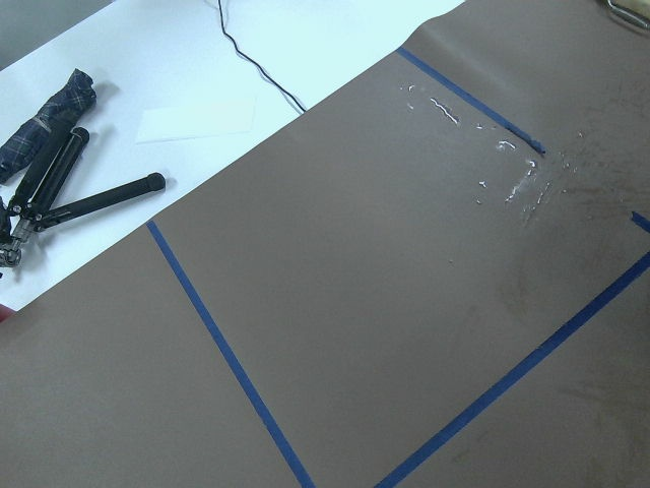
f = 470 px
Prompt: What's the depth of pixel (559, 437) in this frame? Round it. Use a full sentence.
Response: Seen from the camera, pixel (559, 437) lies at a depth of 39 cm.

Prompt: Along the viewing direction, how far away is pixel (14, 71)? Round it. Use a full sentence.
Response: Pixel (14, 71) lies at roughly 99 cm from the camera.

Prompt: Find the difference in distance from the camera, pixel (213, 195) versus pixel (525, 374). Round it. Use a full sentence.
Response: Depth-wise, pixel (213, 195) exceeds pixel (525, 374) by 17 cm.

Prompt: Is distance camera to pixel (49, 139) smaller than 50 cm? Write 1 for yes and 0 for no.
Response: 0

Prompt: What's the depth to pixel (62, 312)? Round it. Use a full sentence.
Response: Pixel (62, 312) is at a depth of 55 cm.

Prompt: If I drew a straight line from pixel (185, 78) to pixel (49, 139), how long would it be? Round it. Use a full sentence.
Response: The Euclidean distance from pixel (185, 78) to pixel (49, 139) measures 26 cm.

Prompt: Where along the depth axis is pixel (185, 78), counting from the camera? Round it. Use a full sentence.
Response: Pixel (185, 78) has a depth from the camera of 87 cm.

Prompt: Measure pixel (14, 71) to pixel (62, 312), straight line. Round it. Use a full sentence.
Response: The actual distance between pixel (14, 71) and pixel (62, 312) is close to 72 cm.

